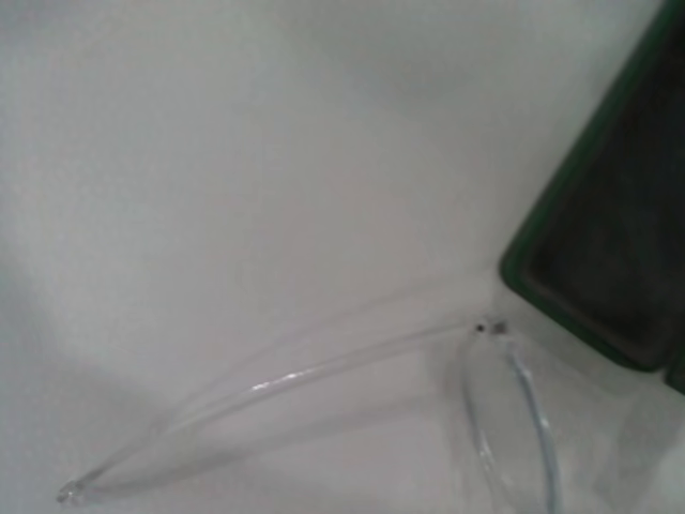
Question: camera to pixel <599, 455> distance pls
[inches]
Answer: Roughly 9.8 inches.

Question: So how far away from us is the case located at <598, 247> in this picture? [inches]
Answer: Roughly 9.4 inches.

Question: what depth is pixel <423, 398> at
[inches]
Answer: Roughly 9.4 inches.

Question: Need depth of pixel <639, 91> from the camera. [inches]
Answer: Roughly 9.6 inches.

Question: dist pixel <288, 180> to the case located at <598, 247>? [inches]
Answer: Roughly 4.6 inches.

